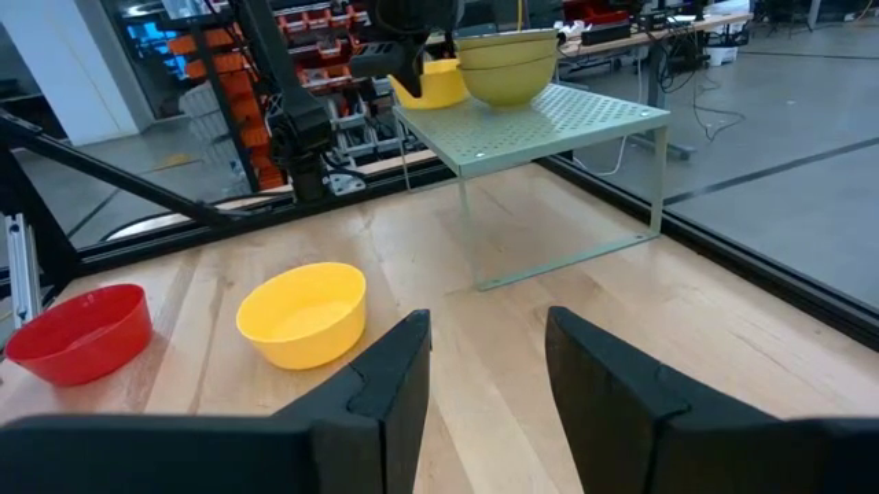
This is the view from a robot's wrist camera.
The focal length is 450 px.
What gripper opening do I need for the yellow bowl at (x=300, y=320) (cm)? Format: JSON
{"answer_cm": 11.0}
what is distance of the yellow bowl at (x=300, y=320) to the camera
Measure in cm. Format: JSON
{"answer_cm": 44.6}
